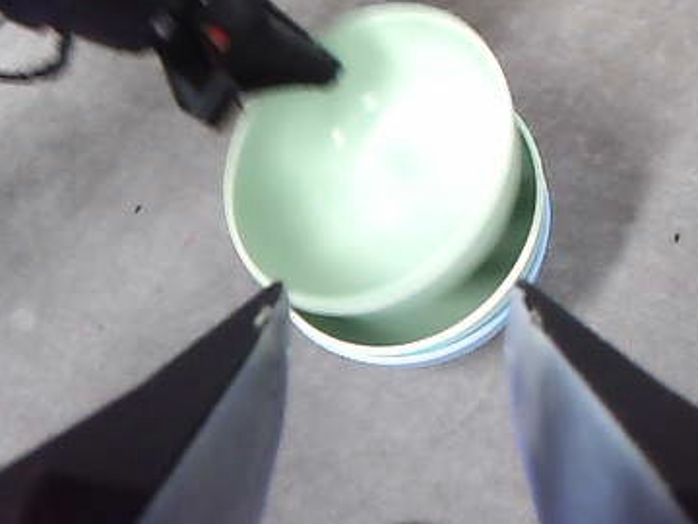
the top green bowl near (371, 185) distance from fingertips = 25.1 cm.
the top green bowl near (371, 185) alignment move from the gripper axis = Left by 1.3 cm, then down by 8.7 cm.
